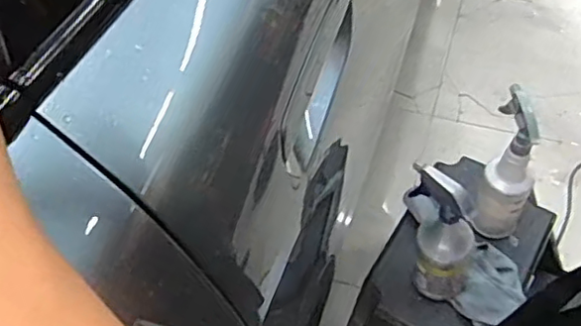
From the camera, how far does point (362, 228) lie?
1.62 m

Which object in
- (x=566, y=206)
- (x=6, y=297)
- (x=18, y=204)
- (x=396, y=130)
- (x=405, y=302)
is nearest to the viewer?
(x=6, y=297)

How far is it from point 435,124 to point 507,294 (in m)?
0.97

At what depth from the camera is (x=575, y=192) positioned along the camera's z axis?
1.78 meters

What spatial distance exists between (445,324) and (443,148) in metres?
0.98

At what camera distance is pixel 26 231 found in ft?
0.70

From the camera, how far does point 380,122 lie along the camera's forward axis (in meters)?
1.97

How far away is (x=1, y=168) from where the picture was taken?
0.22 m

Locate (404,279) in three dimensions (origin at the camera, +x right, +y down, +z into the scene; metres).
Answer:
(0.206, 0.212, 1.125)

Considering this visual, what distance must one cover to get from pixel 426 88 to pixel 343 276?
696 millimetres

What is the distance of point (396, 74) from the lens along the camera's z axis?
192.6cm

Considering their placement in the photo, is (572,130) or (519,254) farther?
(572,130)

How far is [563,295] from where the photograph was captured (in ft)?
1.93

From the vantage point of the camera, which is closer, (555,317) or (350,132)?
(555,317)

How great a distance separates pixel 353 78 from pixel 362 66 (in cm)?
4.6

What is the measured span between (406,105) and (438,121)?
0.11 meters

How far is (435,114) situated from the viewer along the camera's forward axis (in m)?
1.94

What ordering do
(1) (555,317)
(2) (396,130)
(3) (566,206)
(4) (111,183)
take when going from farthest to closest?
(2) (396,130) > (3) (566,206) > (1) (555,317) > (4) (111,183)

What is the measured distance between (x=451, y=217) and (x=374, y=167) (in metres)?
1.09

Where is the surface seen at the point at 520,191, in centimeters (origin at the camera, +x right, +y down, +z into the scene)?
(38.8, 4.9, 104.3)

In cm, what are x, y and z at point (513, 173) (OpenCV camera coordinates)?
(37.3, 1.8, 103.4)

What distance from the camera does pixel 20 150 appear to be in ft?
1.25

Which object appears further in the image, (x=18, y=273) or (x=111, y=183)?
(x=111, y=183)
